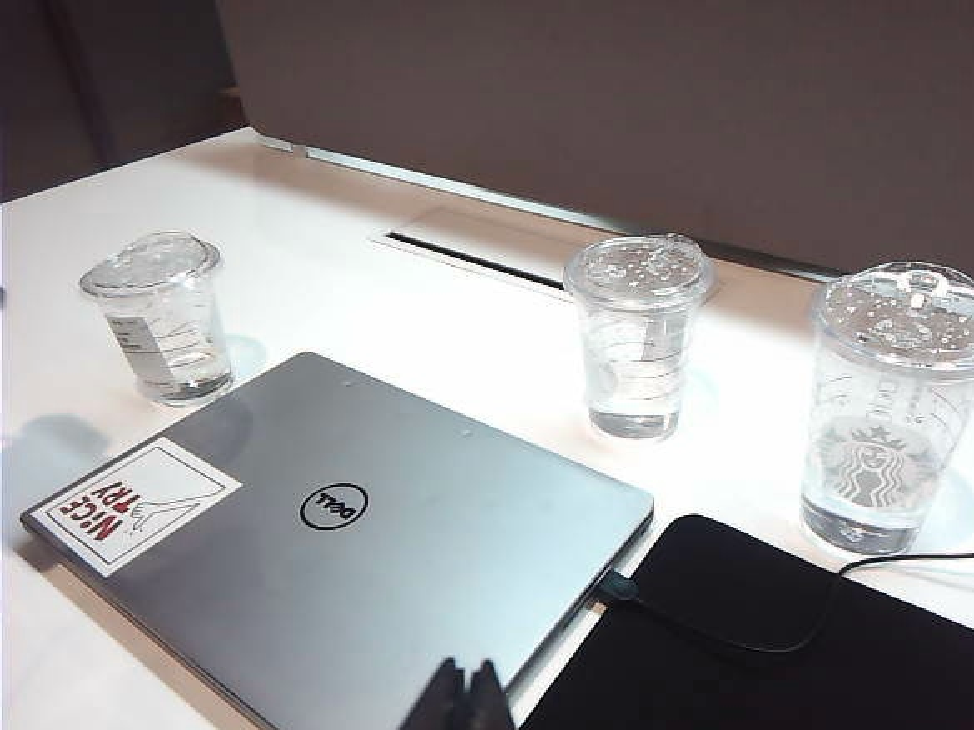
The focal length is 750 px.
Question: I need to center on the laptop at (327, 534). Shift left or right?
Answer: Left

Question: Determine whether the cup at (911, 337) is within 9.4 inches of the end-effector fingertips. Reply YES or NO.
Answer: NO

Question: Moving forward 5.4 inches along where it's aimed, does the hand stay short of the laptop at (327, 534)? Reply YES or NO.
Answer: YES

